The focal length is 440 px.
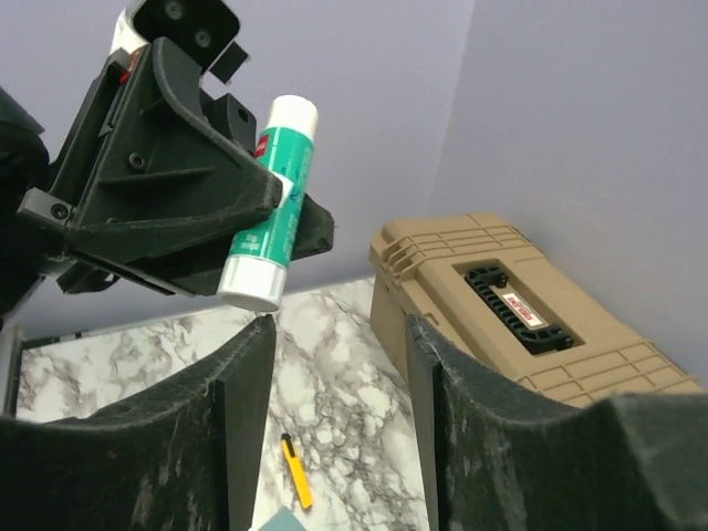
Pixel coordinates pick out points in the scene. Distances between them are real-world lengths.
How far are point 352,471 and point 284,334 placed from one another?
0.259 meters

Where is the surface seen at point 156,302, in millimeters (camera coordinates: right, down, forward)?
(-346, 58, 743)

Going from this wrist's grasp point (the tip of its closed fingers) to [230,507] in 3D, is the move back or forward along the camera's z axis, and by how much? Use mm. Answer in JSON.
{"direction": "back", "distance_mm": 57}

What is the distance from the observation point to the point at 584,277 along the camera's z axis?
63.0 cm

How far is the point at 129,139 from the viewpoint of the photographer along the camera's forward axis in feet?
0.558

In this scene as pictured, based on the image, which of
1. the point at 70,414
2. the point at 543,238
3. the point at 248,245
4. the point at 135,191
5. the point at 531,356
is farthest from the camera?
the point at 543,238

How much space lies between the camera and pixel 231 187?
141 millimetres

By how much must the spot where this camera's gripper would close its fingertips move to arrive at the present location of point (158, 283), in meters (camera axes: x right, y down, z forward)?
(-0.079, -0.013, 0.036)

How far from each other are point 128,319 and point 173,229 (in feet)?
2.265

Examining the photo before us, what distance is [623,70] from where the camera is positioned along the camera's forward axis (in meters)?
0.529

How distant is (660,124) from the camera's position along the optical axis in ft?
1.655

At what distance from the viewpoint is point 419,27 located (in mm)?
680

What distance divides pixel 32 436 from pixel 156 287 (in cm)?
16.2

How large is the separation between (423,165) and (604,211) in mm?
358

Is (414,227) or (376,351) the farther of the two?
(376,351)

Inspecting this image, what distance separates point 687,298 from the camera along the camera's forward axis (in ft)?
1.678

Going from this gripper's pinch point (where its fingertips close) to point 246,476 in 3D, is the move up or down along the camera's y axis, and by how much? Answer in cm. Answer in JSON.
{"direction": "down", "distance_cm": 3.1}

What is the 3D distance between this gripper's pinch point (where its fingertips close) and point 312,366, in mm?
556

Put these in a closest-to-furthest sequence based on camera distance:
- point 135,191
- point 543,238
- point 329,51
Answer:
1. point 135,191
2. point 329,51
3. point 543,238

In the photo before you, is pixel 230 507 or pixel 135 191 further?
pixel 135 191

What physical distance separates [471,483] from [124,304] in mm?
773

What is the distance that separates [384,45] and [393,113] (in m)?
0.112

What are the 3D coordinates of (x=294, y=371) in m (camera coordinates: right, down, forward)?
(-0.097, 0.158, 0.671)

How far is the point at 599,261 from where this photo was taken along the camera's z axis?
605mm

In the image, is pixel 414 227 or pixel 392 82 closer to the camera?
pixel 414 227

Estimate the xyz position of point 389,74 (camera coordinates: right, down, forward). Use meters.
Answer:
(0.053, -0.317, 0.705)

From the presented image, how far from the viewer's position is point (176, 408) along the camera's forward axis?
0.073 meters
